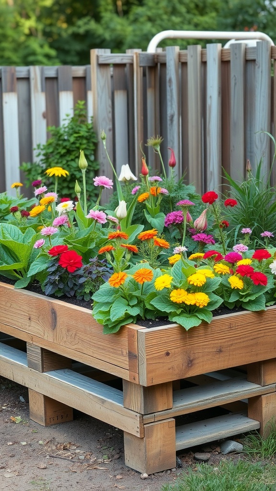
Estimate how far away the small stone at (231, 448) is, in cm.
289.3
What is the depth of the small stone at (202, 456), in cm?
283.4
